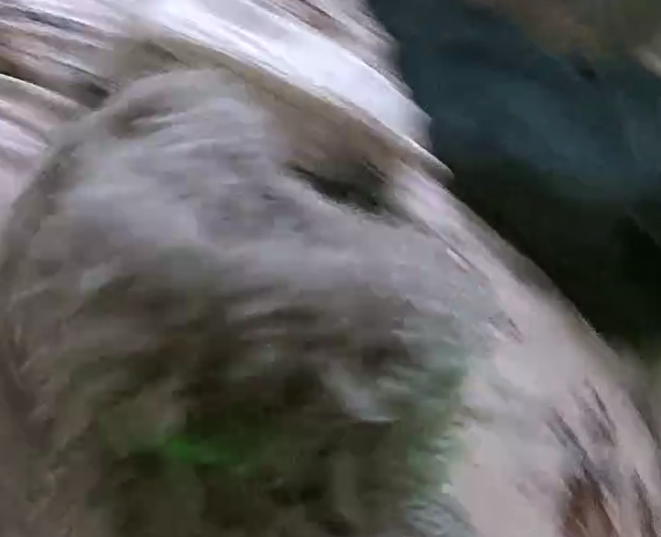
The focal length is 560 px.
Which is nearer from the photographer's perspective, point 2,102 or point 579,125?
point 2,102

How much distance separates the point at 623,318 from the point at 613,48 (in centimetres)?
115.1

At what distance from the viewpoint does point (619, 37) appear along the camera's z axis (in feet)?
5.448

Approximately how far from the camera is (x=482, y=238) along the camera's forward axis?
95.9 cm

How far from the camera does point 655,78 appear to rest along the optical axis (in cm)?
130.1

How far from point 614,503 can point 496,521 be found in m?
0.352

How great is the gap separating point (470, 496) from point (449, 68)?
85.1 cm

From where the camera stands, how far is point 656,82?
128.1cm

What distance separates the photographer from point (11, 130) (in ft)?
1.553

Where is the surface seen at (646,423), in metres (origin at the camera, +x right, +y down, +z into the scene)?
(0.674, 0.303, 1.011)

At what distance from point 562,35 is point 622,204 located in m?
1.082

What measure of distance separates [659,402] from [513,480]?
0.629m

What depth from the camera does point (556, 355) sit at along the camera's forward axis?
89.1cm

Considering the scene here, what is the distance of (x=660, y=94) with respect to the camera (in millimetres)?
1233

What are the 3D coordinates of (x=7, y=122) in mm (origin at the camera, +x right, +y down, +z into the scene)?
(-313, -152, 477)

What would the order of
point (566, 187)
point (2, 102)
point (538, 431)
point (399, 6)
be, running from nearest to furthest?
point (2, 102) → point (538, 431) → point (566, 187) → point (399, 6)

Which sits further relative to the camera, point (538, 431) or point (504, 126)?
point (504, 126)

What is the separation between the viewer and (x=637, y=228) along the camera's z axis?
0.932 metres

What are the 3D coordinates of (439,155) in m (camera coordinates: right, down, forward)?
(0.188, -0.192, 0.936)

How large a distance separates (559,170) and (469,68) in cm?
30.4

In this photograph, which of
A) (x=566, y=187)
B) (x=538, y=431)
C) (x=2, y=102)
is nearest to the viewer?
(x=2, y=102)

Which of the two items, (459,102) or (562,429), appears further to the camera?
(459,102)

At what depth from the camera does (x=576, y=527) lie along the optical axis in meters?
0.639
